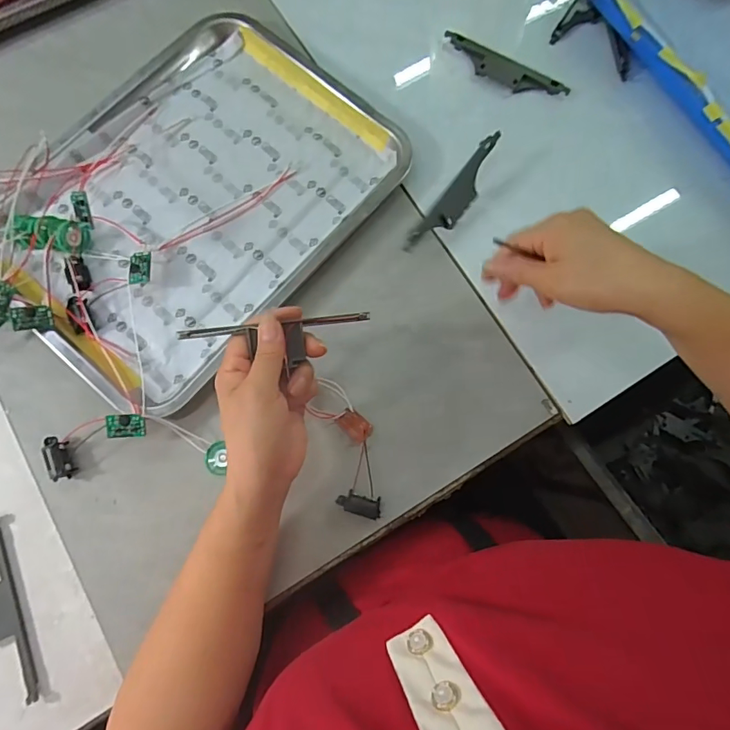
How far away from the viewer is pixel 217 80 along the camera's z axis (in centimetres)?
47.2

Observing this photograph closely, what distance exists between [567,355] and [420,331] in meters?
0.148

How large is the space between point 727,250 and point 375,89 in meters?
0.378

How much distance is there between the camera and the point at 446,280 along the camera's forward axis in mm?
413

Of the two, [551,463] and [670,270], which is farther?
[551,463]

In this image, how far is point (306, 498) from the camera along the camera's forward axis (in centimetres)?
38.0

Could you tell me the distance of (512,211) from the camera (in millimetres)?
436

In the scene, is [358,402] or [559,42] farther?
[559,42]

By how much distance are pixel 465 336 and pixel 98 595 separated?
36.0 centimetres

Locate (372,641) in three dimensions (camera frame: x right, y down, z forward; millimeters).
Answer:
(4, 159, 269)

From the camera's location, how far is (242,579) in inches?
12.14

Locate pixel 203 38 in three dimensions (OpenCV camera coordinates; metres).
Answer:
(-0.161, -0.326, 0.466)

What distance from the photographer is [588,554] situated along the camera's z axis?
0.269 metres

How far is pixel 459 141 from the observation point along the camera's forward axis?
1.519 feet

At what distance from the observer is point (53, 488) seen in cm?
37.6

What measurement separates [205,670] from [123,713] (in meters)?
0.057

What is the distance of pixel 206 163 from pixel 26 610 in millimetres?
406

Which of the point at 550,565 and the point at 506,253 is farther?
the point at 506,253

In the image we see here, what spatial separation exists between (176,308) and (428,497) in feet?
0.897

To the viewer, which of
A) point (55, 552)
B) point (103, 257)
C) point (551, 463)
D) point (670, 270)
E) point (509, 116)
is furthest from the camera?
point (551, 463)

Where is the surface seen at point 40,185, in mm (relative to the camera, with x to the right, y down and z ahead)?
(-292, -162, 421)

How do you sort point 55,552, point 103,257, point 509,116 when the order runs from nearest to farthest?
point 55,552, point 103,257, point 509,116

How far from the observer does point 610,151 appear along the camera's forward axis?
44.4 centimetres
